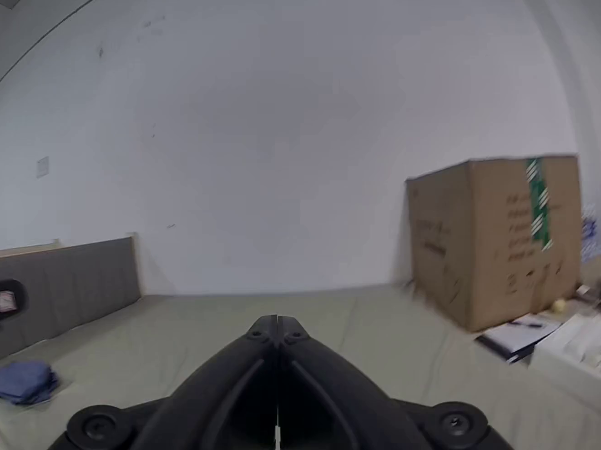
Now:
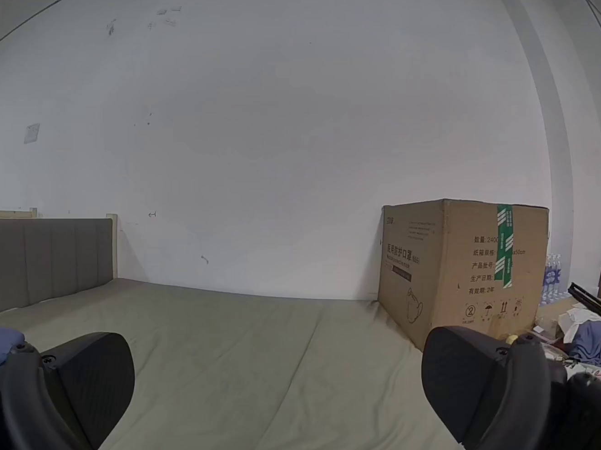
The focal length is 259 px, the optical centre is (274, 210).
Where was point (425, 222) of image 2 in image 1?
[451, 190]
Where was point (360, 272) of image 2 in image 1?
[391, 254]
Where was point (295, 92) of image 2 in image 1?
[294, 79]
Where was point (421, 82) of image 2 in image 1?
[421, 46]
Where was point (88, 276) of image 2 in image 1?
[115, 297]
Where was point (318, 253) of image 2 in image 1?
[345, 240]
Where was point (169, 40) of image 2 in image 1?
[159, 51]
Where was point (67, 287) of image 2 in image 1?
[95, 311]
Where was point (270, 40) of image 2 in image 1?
[258, 31]
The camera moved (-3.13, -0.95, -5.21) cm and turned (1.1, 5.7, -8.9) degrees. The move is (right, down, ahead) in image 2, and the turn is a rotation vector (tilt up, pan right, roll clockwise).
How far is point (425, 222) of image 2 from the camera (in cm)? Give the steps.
Match in image 1: (451, 190)
Lens distortion: too large to triangulate
Depth by eye ≈ 79.2 cm
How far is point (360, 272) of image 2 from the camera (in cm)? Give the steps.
Match in image 1: (391, 254)
Lens distortion: too large to triangulate
Depth by eye ≈ 128.5 cm
